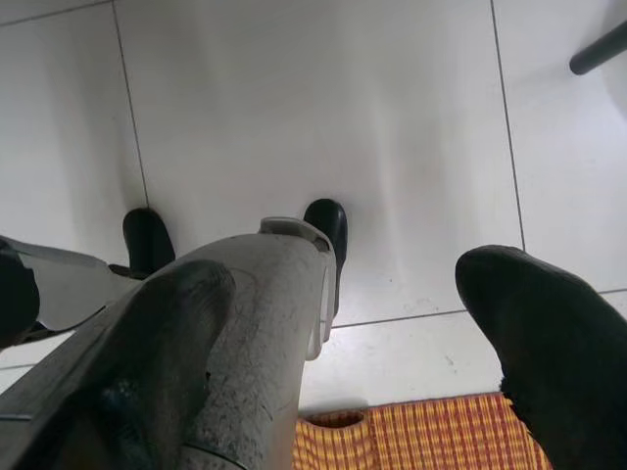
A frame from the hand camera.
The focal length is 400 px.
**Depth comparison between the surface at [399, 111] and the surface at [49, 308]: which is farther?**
surface at [399, 111]

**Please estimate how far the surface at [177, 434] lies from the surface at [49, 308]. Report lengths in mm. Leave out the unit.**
370

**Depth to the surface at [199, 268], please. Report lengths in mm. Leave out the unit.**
88

